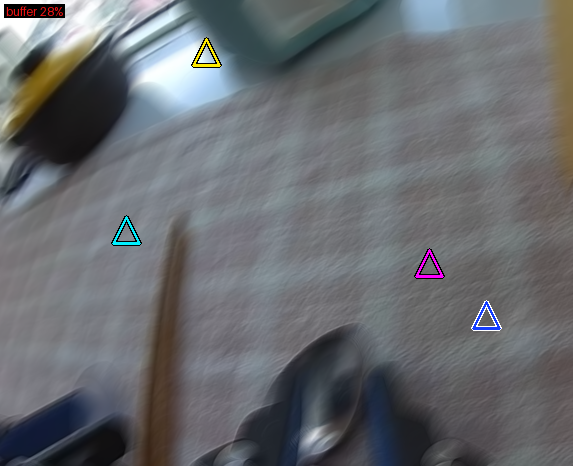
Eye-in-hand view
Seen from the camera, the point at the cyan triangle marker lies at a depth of twenty-four centimetres.
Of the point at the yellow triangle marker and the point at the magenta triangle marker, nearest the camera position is the point at the magenta triangle marker.
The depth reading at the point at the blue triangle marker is twelve centimetres.
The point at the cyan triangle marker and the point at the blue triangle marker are twenty-one centimetres apart.
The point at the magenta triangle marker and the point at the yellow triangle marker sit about thirty-two centimetres from each other.
